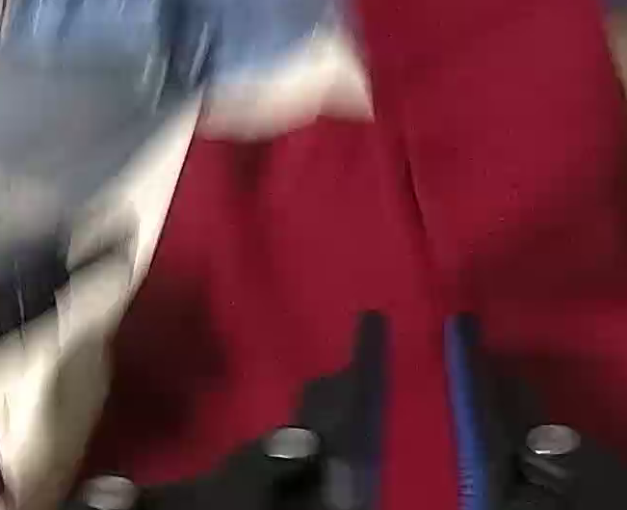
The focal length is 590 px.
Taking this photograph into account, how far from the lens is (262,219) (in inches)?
10.83

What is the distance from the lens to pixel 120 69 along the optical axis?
0.470m

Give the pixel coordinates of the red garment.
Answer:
(493, 54)

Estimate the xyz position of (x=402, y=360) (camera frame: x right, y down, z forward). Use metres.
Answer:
(0.031, 0.038, 0.211)

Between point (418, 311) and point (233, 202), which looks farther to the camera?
point (233, 202)

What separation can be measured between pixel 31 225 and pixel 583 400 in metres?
0.401

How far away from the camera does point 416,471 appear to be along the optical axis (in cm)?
18.3

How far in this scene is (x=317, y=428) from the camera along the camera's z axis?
0.091 meters

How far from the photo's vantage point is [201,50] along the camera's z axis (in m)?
0.478

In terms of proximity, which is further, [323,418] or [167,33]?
[167,33]

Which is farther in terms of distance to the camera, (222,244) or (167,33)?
(167,33)

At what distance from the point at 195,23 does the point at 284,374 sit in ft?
1.142

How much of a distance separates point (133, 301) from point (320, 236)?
0.102 metres

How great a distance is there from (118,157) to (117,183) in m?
0.024

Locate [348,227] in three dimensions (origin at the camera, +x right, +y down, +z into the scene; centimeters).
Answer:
(1.5, -1.2, 25.4)

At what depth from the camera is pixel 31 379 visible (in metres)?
0.313

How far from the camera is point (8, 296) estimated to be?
17.8cm

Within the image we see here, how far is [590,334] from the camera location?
183mm
